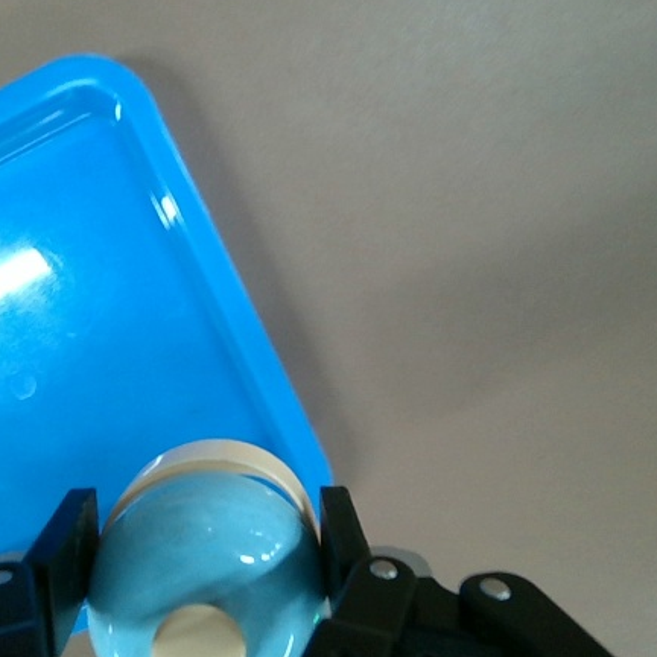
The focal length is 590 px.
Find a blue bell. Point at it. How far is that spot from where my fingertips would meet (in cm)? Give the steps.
Where the fingertips would meet: at (206, 513), depth ≈ 16.4 cm
Blue bell: at (204, 546), depth ≈ 12.7 cm
Ahead = object depth - fingertip depth = 12.7 - 16.4 = -3.7 cm
Right of the fingertips ≈ 0.2 cm
Down from the fingertips ≈ -0.6 cm
Total distance = √(ahead² + right² + down²) = √((-3.7)² + 0.2² + (-0.6)²) = 3.8 cm
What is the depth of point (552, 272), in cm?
30.2
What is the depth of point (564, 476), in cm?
31.8
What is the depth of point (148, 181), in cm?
30.0
